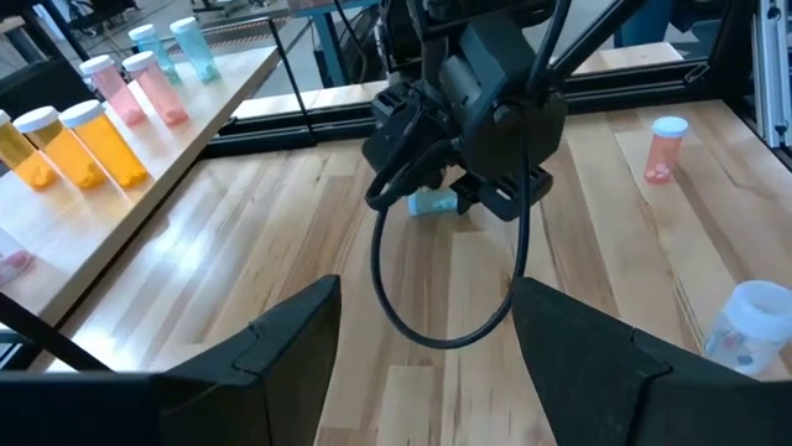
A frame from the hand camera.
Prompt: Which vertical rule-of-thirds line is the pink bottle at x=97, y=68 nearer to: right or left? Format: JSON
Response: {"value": "left"}

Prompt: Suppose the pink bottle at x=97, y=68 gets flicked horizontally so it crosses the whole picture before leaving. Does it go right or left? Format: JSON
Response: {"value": "right"}

